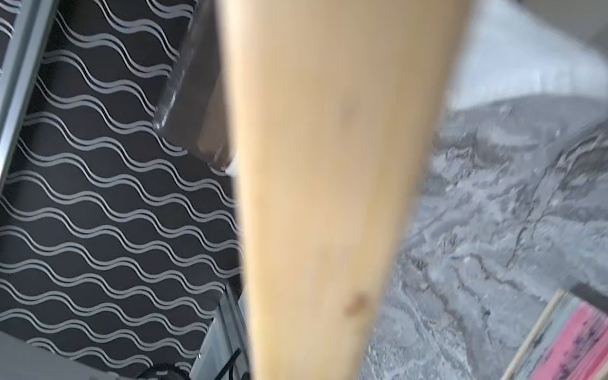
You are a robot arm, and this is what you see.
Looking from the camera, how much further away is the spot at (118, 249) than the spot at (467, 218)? Roughly 296 mm.
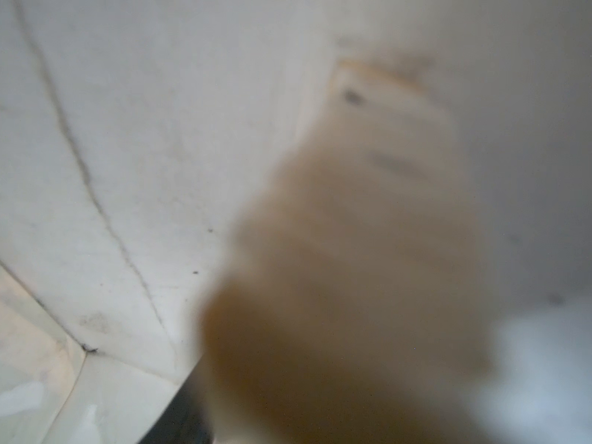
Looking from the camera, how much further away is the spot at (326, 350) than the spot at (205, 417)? Roughly 30 mm.
